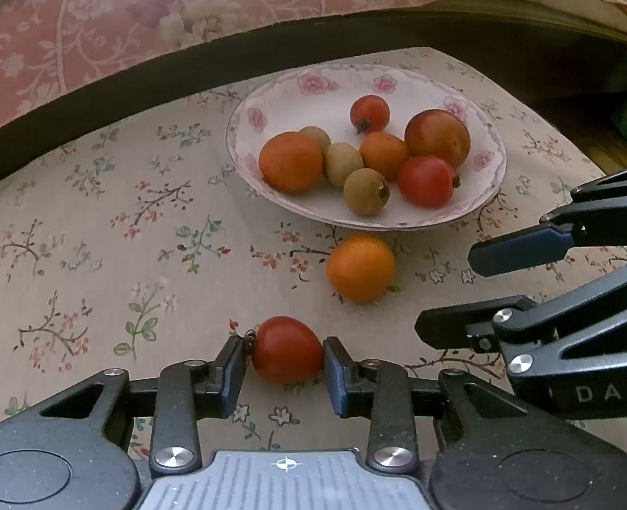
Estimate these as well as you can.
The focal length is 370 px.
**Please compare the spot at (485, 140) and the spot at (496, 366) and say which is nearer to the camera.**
spot at (496, 366)

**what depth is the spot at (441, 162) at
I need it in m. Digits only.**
0.200

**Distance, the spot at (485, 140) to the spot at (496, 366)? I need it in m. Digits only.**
0.148

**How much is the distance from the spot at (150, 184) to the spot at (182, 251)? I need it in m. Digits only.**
0.073

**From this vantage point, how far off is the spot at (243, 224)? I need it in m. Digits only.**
0.220

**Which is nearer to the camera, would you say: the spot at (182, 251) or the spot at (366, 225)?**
spot at (366, 225)

